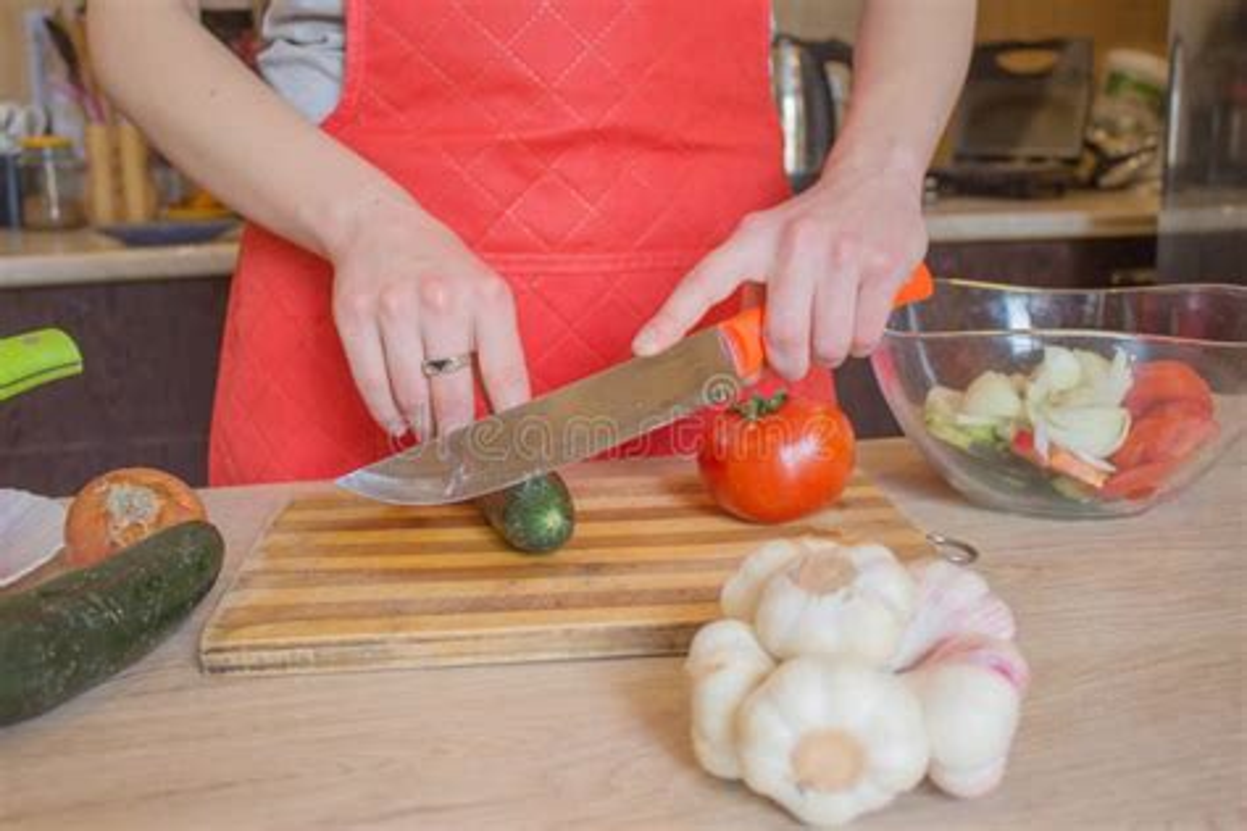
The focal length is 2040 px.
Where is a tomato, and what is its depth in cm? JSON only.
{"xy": [777, 458], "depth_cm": 97.4}
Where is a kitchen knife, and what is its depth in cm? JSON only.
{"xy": [580, 419], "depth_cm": 95.6}
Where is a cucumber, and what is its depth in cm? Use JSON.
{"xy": [532, 514], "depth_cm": 94.3}
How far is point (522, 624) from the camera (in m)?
0.87
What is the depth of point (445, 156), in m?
1.12
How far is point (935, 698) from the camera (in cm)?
73.5
